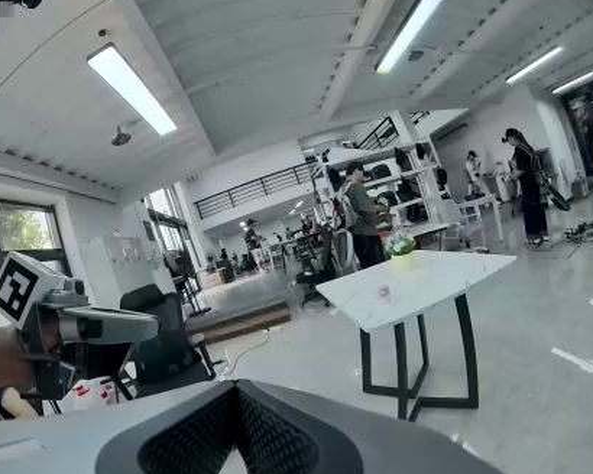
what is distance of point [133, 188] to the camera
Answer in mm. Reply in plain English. Measured from the camera, point [133, 188] is 3049 millimeters away.
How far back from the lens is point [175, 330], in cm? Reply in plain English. Point [175, 330] sits 125.4 centimeters from the camera.
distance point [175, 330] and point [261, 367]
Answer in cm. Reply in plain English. As the crow flies, point [175, 330] to point [261, 367] is 96.3 centimeters.
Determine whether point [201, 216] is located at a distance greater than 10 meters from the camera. no
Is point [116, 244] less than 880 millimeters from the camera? no
